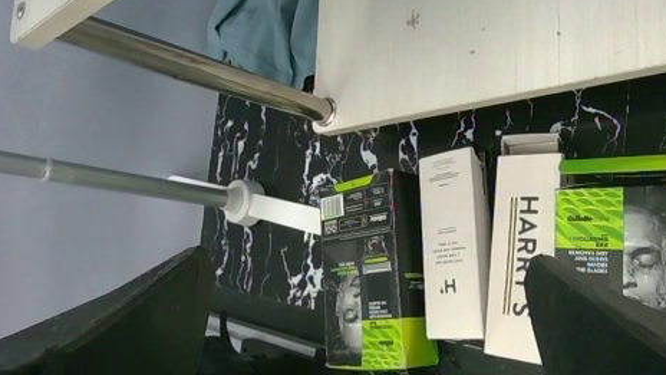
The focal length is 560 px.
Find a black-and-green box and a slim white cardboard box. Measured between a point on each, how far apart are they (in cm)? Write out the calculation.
Black-and-green box: at (638, 216), depth ≈ 37.5 cm
Slim white cardboard box: at (528, 161), depth ≈ 45.5 cm
Gap in the image plane ≈ 6.6 cm
Depth gap = 45.5 - 37.5 = 8.0 cm
Total distance = sqrt(gap in the image plane^2 + depth gap^2) = sqrt(6.6^2 + 8.0^2) = 10.4 cm
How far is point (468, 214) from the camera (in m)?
0.485
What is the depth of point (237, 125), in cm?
79.7
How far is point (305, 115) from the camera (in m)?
0.557
